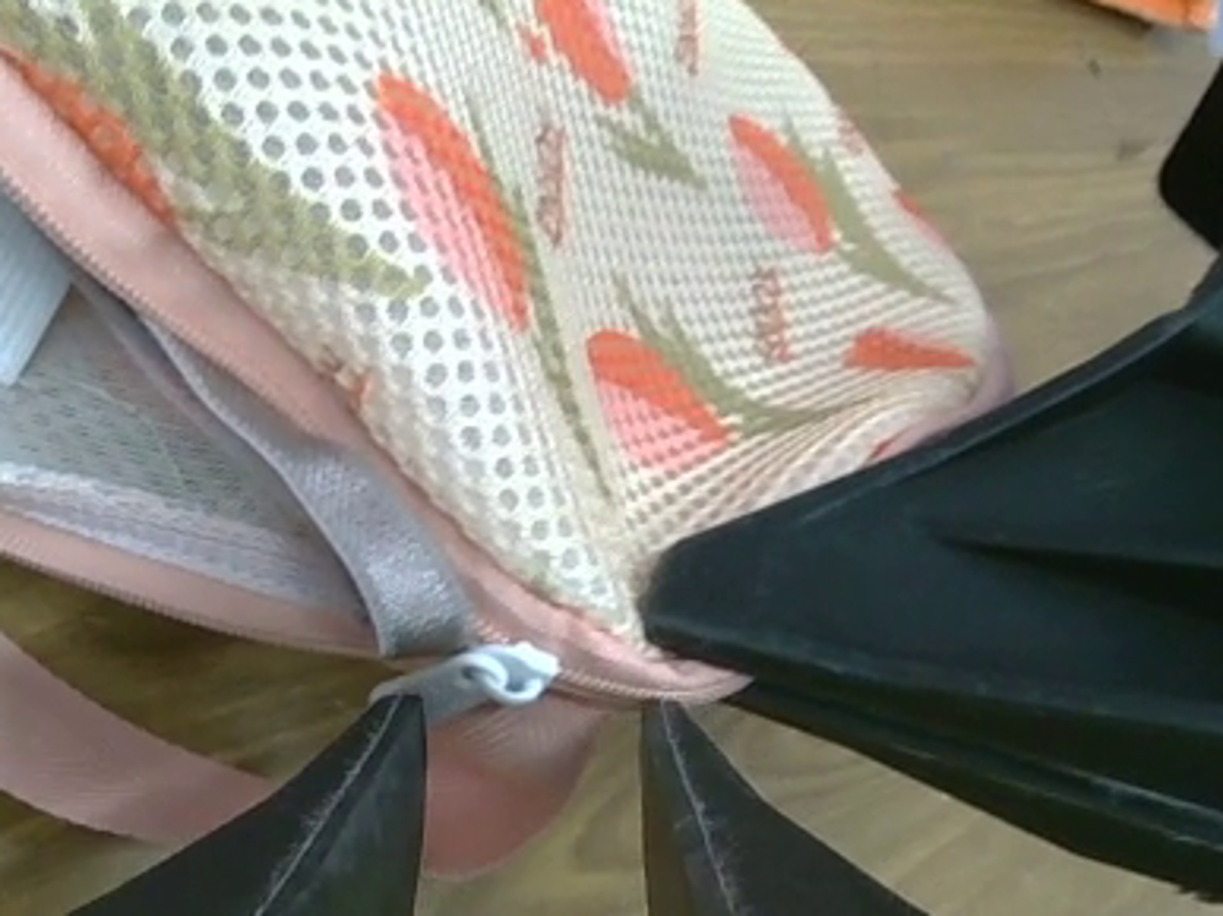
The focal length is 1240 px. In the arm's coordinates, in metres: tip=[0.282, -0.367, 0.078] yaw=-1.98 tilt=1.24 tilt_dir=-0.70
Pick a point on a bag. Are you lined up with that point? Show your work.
Bag: at (292, 222)
Going straight down, the gripper lands at: (530, 733)
Error right in the image ≈ -0.043 m
Error up in the image ≈ 0.046 m
Image right, in the arm's axes = (cos(yaw), sin(yaw)) = (cos(-1.98), sin(-1.98)) = (-0.398, -0.917)
Image up, in the arm's axes = (-sin(yaw), cos(yaw)) = (0.917, -0.398)
Move = error right × image right + error up × image up = -0.043 × (-0.398, -0.917) + 0.046 × (0.917, -0.398) = (0.059, 0.021) m
Target = tip + move = (0.282, -0.367) + (0.059, 0.021) = (0.341, -0.346) m
Length of the move = √(0.059² + 0.021²) = 0.063 m
Lined up (within 0.02 m)? 0.063 ≥ 0.02, so no
